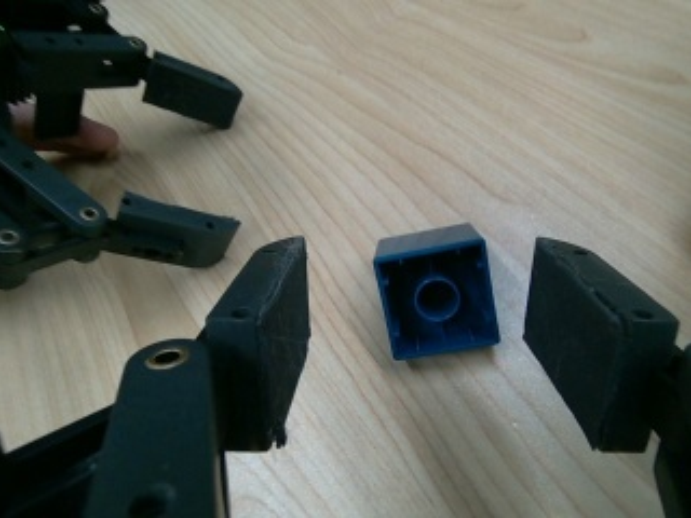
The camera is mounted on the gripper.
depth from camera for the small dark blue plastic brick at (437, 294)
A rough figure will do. 5 inches.
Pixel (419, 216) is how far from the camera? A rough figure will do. 7 inches.
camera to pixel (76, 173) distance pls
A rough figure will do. 9 inches.
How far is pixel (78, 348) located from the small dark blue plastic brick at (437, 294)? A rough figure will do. 5 inches.
